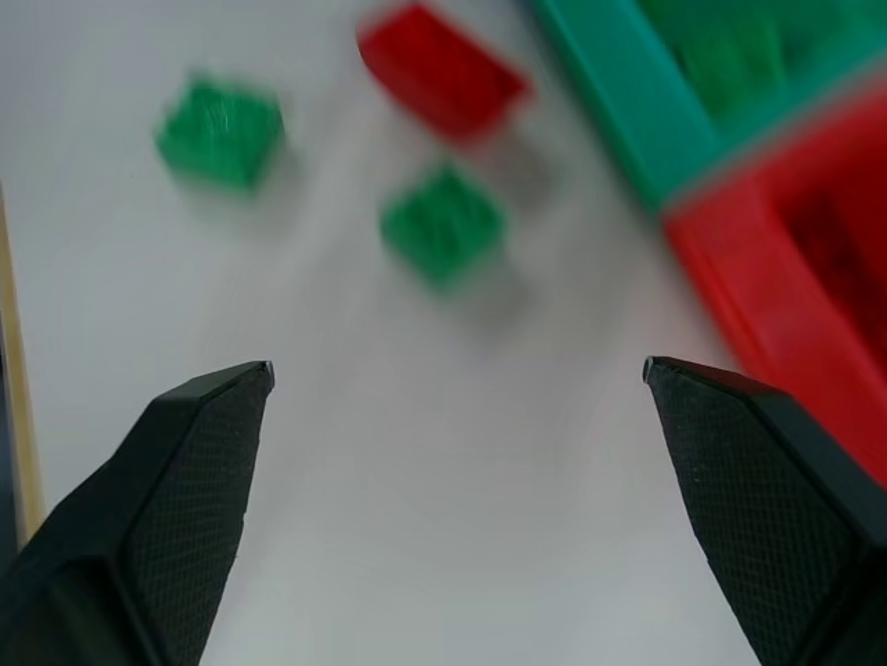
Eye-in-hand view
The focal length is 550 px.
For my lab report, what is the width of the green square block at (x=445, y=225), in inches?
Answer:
~1.4 inches
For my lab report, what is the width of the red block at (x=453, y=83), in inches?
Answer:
~1.4 inches
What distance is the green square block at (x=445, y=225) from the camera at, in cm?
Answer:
~18.7 centimeters
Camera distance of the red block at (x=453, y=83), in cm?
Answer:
~20.1 centimeters
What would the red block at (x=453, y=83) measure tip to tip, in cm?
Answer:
~6.2 centimeters
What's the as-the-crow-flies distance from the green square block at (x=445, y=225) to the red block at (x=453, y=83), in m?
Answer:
~0.057 meters
